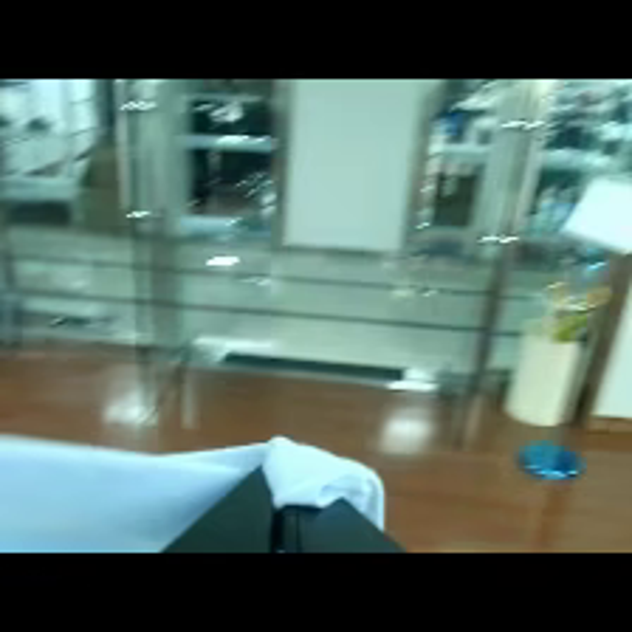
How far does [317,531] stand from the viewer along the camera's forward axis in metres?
0.14

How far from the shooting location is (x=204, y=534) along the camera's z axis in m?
0.14

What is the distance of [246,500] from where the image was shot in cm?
16.0
